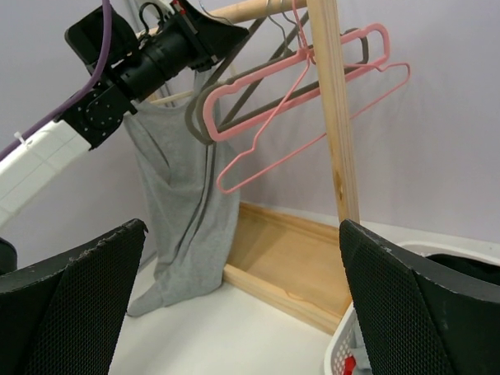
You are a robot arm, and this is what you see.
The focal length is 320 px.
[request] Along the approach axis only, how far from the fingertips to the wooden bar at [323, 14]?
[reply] 34.1 centimeters.
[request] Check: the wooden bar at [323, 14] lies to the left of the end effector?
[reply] No.
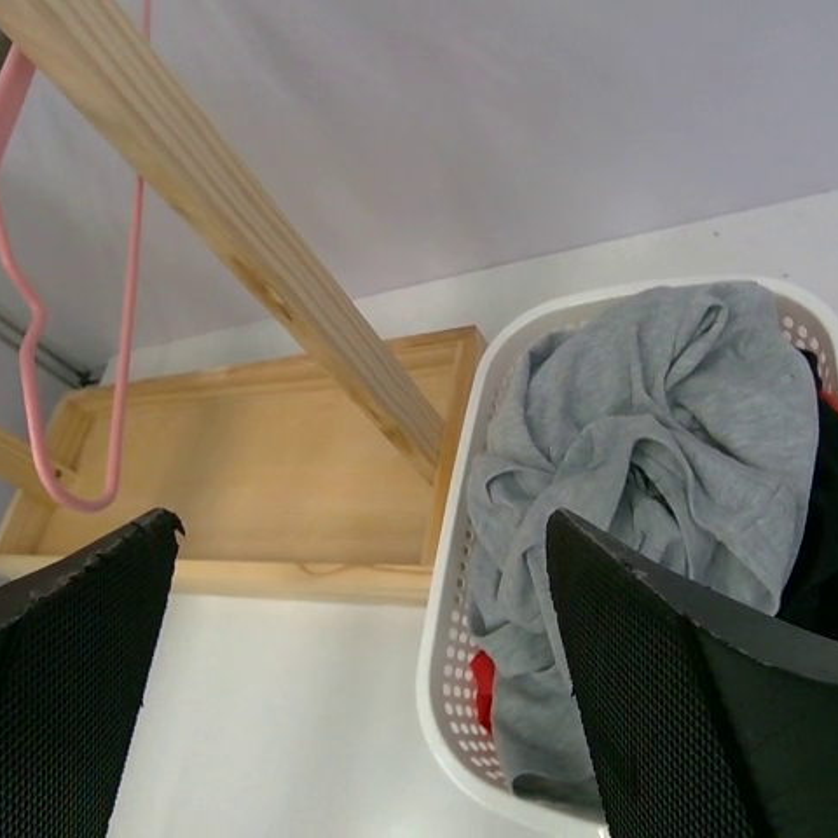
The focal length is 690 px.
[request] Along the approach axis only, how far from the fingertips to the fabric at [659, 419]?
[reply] 14.3 centimeters.
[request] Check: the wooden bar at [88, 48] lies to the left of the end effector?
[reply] Yes.
